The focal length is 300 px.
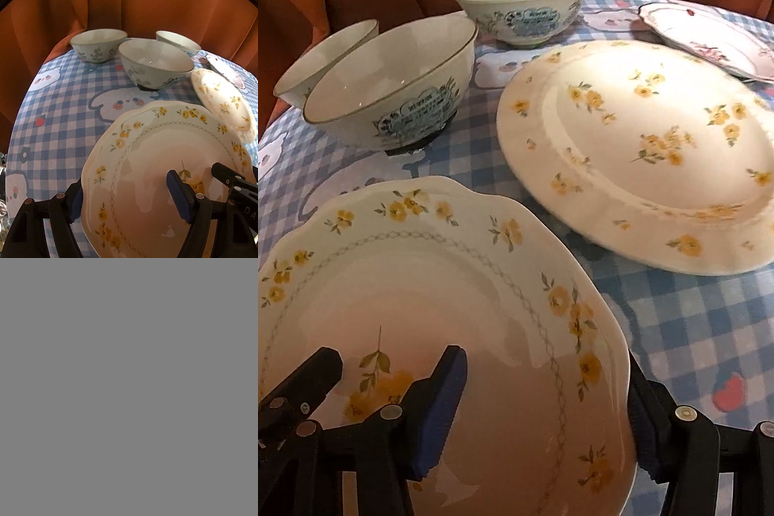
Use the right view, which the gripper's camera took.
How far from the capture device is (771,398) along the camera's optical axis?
10.8 centimetres

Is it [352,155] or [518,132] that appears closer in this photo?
[518,132]

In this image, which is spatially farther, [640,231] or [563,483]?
[640,231]

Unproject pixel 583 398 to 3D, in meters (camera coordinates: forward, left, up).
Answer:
(0.087, -0.021, -0.044)

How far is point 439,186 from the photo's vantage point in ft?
0.398

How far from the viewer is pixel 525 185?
0.450 ft

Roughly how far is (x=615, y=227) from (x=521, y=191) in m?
0.072

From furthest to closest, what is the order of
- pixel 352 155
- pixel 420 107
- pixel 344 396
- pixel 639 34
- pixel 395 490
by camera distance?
1. pixel 639 34
2. pixel 352 155
3. pixel 420 107
4. pixel 344 396
5. pixel 395 490

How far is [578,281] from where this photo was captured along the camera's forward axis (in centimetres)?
9.2

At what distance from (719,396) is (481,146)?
21.0cm

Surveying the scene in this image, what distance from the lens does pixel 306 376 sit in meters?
0.097

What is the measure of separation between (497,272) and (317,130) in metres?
0.288

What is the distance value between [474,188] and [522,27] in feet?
0.523

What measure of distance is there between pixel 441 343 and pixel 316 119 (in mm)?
158

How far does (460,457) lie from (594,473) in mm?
58

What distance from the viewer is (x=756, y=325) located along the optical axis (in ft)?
0.415

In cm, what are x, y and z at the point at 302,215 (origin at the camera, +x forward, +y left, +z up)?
(20.4, 17.8, 3.8)

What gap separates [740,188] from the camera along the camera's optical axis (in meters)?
0.144

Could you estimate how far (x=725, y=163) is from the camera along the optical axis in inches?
6.22

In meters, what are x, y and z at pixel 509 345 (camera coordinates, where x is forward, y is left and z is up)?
(0.111, 0.003, -0.033)

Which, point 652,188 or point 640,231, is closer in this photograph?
point 640,231

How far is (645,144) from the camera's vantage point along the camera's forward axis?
0.566ft

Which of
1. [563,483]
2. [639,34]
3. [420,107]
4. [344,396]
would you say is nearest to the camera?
[563,483]
